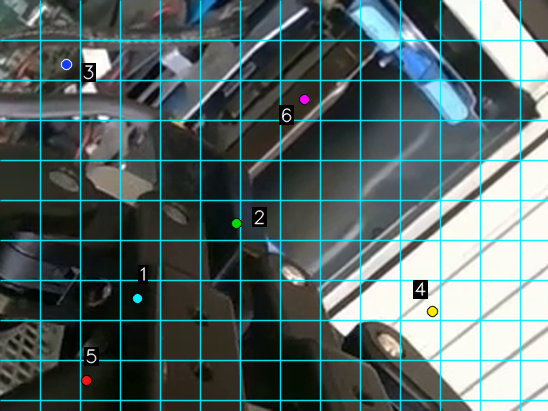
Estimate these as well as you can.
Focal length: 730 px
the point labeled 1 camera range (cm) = 9.5
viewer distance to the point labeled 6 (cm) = 22.0
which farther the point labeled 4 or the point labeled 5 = point labeled 4
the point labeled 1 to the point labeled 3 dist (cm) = 23.8
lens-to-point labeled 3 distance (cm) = 30.9
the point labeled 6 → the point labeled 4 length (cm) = 26.5
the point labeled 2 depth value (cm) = 14.1
